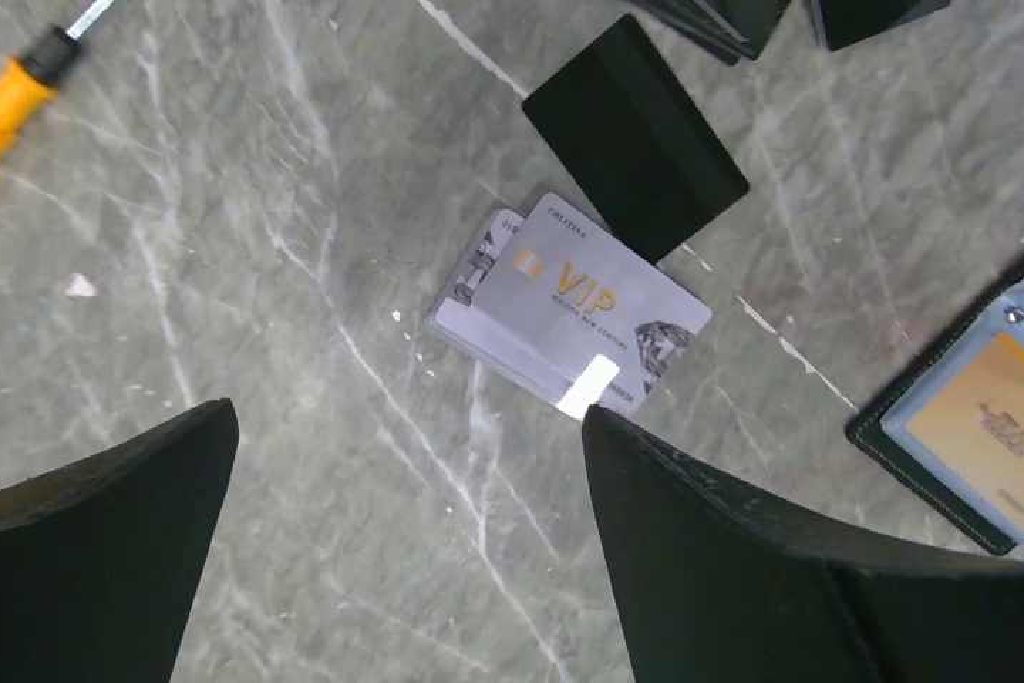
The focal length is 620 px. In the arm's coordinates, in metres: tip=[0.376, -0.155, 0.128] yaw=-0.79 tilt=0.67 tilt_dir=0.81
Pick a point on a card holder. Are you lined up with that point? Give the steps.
Card holder: pixel (883, 419)
Spot straight below the gripper: (425, 327)
Error right in the image ≈ 0.200 m
Error up in the image ≈ -0.038 m
Image right, in the arm's axes = (cos(yaw), sin(yaw)) = (cos(-0.79), sin(-0.79)) = (0.704, -0.710)
Image up, in the arm's axes = (-sin(yaw), cos(yaw)) = (0.710, 0.704)
Move = error right × image right + error up × image up = 0.200 × (0.704, -0.710) + (-0.038) × (0.710, 0.704) = (0.114, -0.169) m
Target = tip + move = (0.376, -0.155) + (0.114, -0.169) = (0.490, -0.324) m
Distance to move = √(0.114² + (-0.169)²) = 0.204 m
Lined up (within 0.02 m)? 0.204 ≥ 0.02, so no
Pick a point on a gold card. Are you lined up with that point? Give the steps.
Gold card: pixel (976, 420)
Spot straight below the gripper: (425, 327)
Error right in the image ≈ 0.237 m
Error up in the image ≈ -0.036 m
Image right, in the arm's axes = (cos(yaw), sin(yaw)) = (cos(-0.79), sin(-0.79)) = (0.704, -0.710)
Image up, in the arm's axes = (-sin(yaw), cos(yaw)) = (0.710, 0.704)
Move = error right × image right + error up × image up = 0.237 × (0.704, -0.710) + (-0.036) × (0.710, 0.704) = (0.141, -0.194) m
Target = tip + move = (0.376, -0.155) + (0.141, -0.194) = (0.517, -0.349) m
Distance to move = √(0.141² + (-0.194)²) = 0.240 m
Lined up (within 0.02 m)? 0.240 ≥ 0.02, so no
